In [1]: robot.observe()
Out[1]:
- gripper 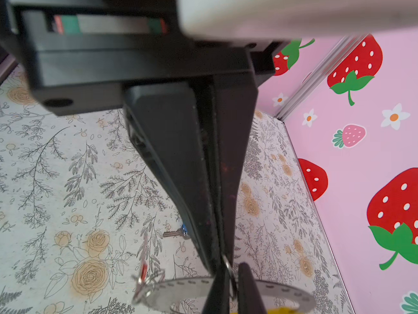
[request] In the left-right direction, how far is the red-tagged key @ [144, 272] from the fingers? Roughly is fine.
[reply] 12 cm left
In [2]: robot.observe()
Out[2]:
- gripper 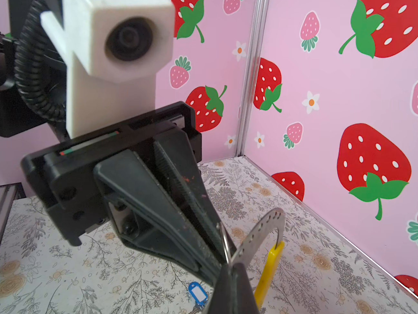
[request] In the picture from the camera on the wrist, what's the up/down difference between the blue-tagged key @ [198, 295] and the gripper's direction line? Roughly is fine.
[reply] 31 cm down
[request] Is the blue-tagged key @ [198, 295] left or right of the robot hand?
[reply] left
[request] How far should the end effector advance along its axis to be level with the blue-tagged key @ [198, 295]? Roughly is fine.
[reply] 19 cm
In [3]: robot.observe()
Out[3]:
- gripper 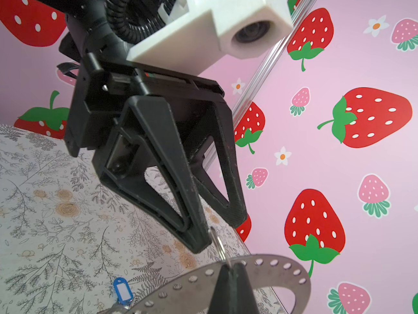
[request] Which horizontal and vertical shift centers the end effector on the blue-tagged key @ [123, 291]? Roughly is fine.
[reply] 18 cm left and 26 cm down
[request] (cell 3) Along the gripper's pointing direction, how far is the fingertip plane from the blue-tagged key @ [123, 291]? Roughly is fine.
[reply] 16 cm
